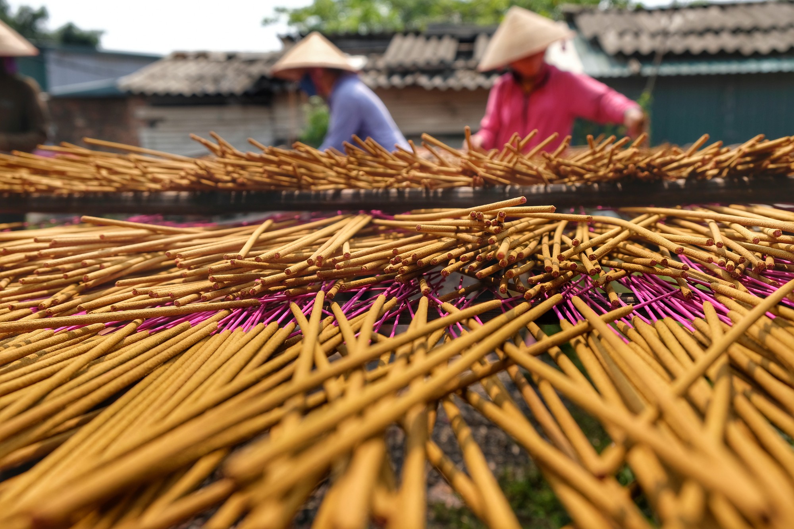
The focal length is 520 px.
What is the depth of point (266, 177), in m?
1.229
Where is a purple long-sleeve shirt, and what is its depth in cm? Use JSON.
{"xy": [359, 116], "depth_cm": 234.2}
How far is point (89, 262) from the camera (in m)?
1.044
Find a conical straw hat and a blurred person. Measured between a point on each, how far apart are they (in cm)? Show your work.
Conical straw hat: pixel (520, 38), depth ≈ 230.5 cm
Blurred person: pixel (541, 89), depth ≈ 233.7 cm
Difference in the image plane ≈ 24.0 cm
Depth difference = 233.7 - 230.5 = 3.2 cm
Straight-line distance = sqrt(difference in the image plane^2 + depth difference^2) = sqrt(24.0^2 + 3.2^2) = 24.2 cm
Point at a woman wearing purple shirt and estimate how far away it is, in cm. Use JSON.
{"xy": [339, 94], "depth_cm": 236.0}
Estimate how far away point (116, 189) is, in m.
1.325
